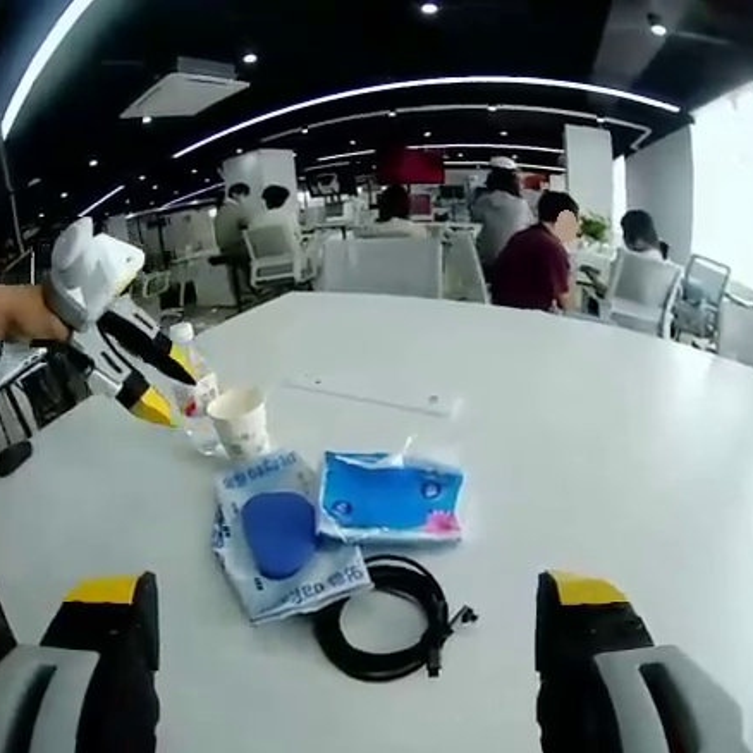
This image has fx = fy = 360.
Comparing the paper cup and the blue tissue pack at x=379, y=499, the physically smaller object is the paper cup.
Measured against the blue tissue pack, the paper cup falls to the left in the image.
